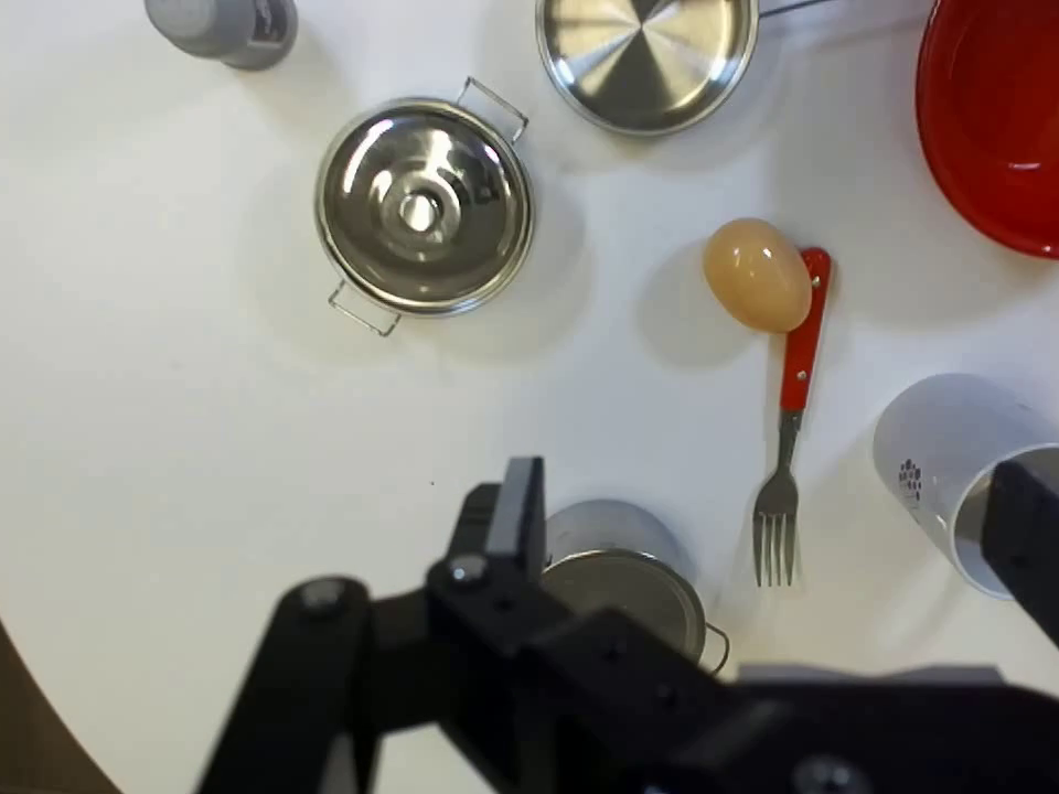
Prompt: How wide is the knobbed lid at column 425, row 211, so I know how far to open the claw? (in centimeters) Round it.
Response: 10cm

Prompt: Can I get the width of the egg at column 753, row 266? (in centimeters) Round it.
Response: 6cm

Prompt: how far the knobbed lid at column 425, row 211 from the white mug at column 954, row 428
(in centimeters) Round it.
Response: 27cm

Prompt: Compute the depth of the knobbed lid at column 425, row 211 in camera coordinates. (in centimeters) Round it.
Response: 38cm

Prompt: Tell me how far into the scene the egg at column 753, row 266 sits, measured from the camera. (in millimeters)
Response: 386mm

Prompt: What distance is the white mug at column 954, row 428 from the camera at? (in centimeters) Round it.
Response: 40cm

